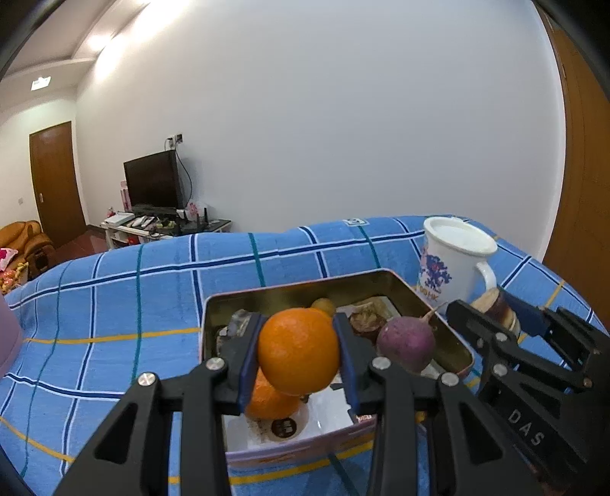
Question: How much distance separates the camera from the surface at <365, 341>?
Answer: 9.2 cm

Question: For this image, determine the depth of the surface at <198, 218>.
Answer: 129.3 cm

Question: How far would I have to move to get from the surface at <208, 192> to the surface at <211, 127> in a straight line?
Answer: 46.6 cm

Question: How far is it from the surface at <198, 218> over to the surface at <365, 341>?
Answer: 138.4 cm

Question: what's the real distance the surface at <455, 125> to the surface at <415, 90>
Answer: 24.7 cm

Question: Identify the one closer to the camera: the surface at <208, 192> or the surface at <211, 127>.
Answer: the surface at <211, 127>

